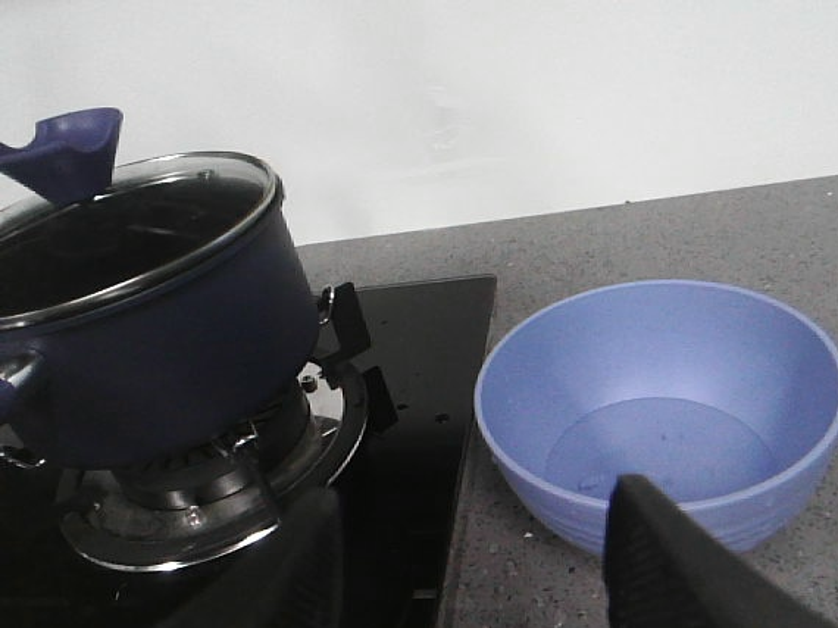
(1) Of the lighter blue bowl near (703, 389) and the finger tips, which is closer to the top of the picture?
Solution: the lighter blue bowl near (703, 389)
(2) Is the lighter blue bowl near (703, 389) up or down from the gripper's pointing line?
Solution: down
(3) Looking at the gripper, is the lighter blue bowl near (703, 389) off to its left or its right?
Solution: right
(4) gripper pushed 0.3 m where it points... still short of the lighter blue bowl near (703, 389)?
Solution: no
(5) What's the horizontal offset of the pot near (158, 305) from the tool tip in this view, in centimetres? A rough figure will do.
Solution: left: 13 cm
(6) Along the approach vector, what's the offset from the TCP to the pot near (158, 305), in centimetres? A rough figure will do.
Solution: 18 cm
